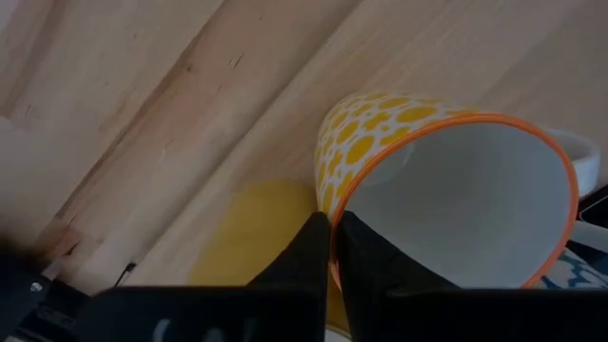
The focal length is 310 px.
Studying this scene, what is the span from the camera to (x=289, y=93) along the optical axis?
0.19 meters

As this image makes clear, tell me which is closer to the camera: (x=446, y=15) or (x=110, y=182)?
(x=446, y=15)

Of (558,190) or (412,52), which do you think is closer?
(558,190)

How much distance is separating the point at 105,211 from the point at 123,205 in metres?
0.02

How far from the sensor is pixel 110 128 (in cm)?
23.8

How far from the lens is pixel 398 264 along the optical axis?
0.07m

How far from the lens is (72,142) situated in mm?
242

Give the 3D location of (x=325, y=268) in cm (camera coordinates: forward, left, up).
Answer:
(6.8, -0.4, -2.1)

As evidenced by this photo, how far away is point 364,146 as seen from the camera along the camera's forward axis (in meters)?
0.11

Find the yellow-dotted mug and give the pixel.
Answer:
(417, 180)

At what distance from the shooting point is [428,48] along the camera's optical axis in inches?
7.02

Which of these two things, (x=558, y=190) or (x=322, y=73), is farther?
(x=322, y=73)

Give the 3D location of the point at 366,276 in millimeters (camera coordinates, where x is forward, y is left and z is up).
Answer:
(68, -13, -23)

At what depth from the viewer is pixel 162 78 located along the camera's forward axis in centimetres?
22.3

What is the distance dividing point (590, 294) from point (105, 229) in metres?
0.33

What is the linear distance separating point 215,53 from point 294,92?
0.07 m

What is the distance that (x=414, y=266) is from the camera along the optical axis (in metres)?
0.07

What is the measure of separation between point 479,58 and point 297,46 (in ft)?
0.38
